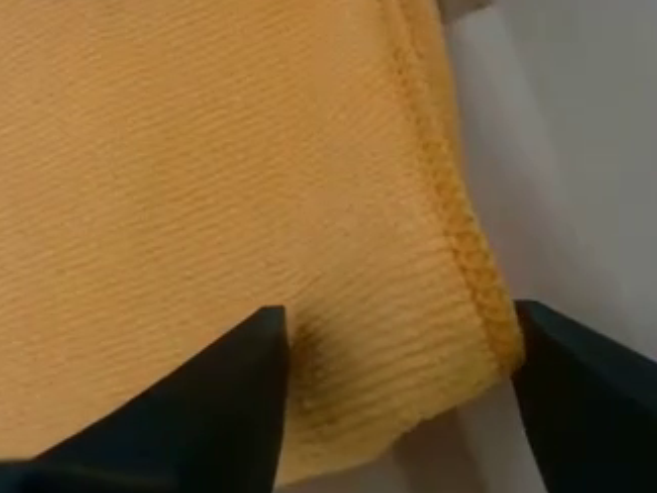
(1) For this image, determine the depth of point column 488, row 229. I need it in millimetres.
Solution: approx. 119 mm
(2) Kindly provide the distance between point column 292, row 140 and point column 425, row 447. I need it in millimetres.
Solution: approx. 62 mm
(3) dist point column 106, row 356 to point column 587, row 441, in millimetres?
Solution: approx. 93 mm
